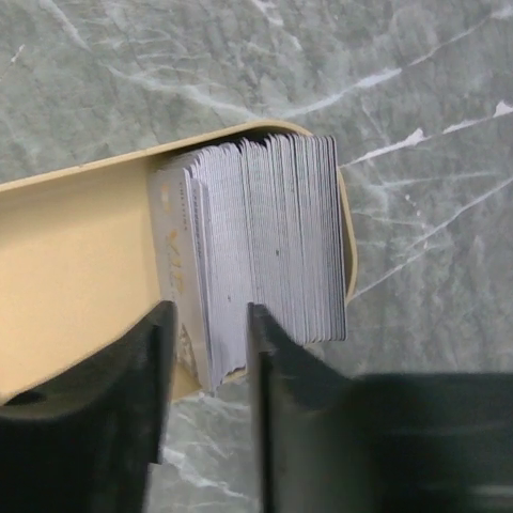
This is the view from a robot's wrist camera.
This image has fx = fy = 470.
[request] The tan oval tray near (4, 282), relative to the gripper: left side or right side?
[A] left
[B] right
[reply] A
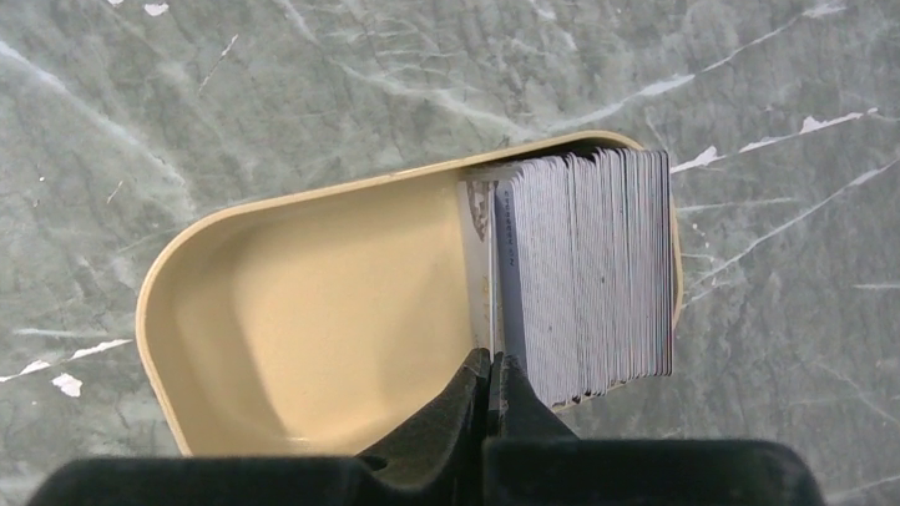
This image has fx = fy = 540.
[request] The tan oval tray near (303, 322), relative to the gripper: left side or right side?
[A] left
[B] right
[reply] A
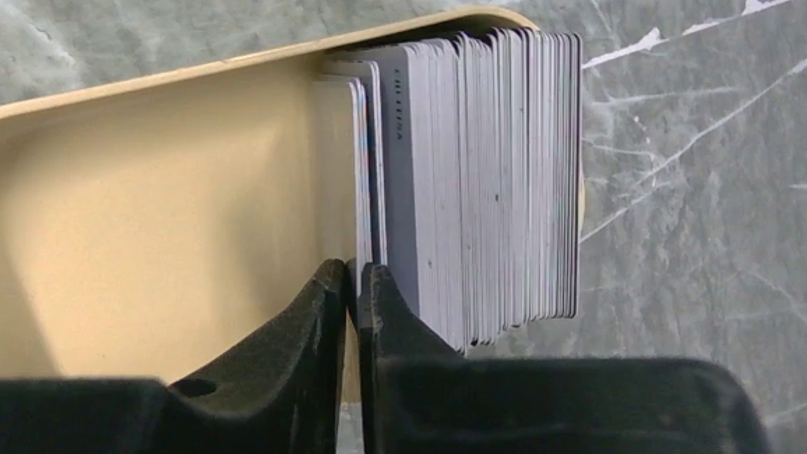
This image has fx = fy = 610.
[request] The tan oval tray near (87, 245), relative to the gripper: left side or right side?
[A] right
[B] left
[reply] B
